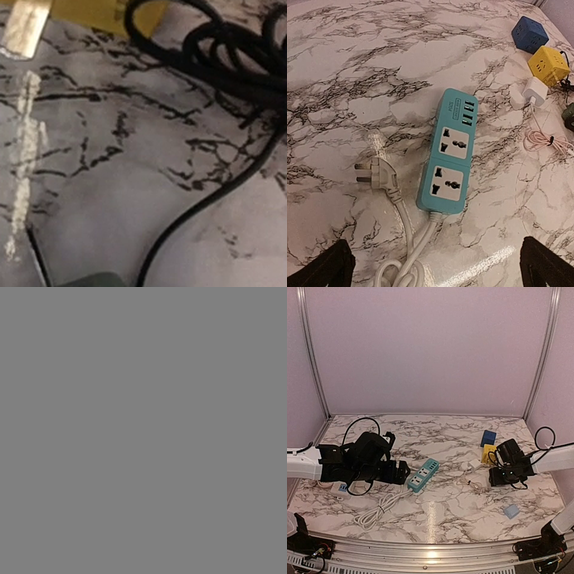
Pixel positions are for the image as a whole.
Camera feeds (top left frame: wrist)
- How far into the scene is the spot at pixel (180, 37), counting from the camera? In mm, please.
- 105 mm
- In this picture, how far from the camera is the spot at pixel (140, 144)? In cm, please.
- 10.0 cm
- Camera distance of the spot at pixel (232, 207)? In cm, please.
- 10.3 cm
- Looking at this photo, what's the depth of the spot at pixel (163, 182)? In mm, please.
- 100 mm
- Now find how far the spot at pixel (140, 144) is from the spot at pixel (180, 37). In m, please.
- 0.029 m
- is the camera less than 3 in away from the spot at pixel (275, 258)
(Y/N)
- N
